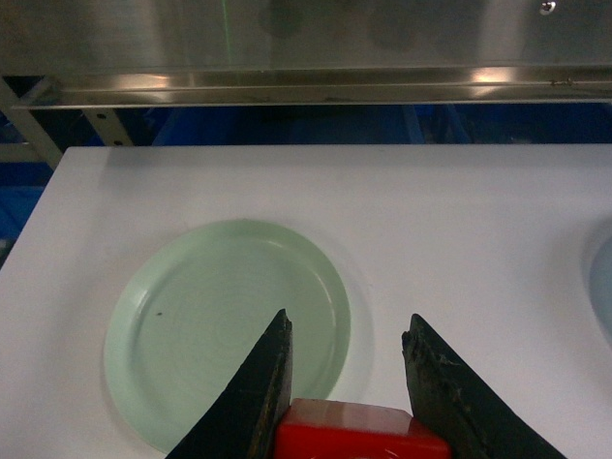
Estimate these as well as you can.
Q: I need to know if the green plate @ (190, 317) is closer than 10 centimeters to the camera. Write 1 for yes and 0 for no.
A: 0
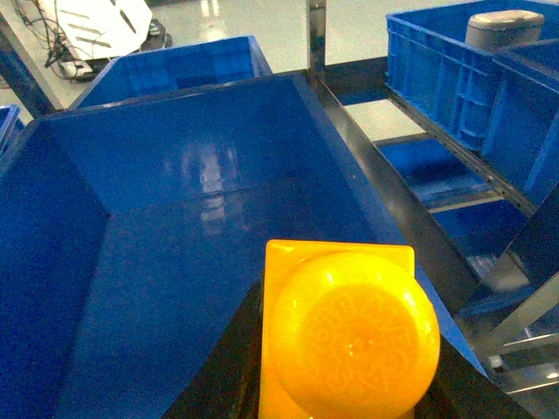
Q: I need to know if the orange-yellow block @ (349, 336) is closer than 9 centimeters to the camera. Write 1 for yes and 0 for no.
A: 1
